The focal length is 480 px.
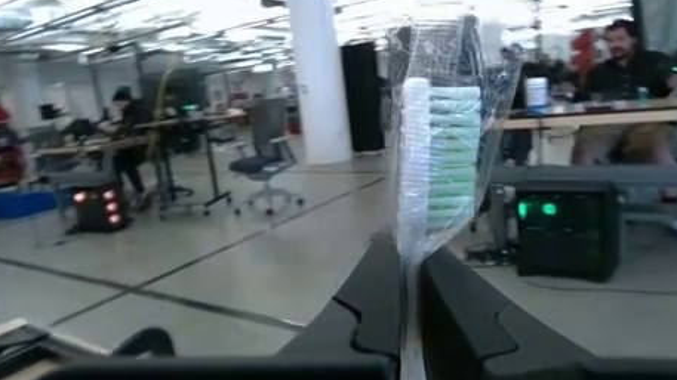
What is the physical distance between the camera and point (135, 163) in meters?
5.179

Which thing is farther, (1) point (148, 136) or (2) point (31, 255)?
(1) point (148, 136)

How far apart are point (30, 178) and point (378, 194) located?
13.166 ft

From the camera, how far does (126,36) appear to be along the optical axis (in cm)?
581.6

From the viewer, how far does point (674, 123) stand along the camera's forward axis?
2.367 m

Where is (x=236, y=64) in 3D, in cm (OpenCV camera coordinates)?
(-127.9, -158.7, 609.7)

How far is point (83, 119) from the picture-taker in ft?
18.410

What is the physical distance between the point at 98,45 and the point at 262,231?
3.441 m

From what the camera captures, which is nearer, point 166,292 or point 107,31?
point 166,292

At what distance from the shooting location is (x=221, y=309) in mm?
2757

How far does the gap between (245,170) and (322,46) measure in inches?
90.68

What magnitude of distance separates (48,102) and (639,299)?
19.814 feet

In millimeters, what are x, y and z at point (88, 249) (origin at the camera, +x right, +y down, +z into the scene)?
(-2166, 512, 4285)

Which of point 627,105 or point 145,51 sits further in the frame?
point 145,51

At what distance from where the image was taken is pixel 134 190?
5.330 meters

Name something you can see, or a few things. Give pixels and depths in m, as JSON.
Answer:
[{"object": "wrapped toothbrush", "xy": [428, 117], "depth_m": 0.095}]

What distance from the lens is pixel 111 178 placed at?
4873 millimetres

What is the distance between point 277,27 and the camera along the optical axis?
612.1 centimetres
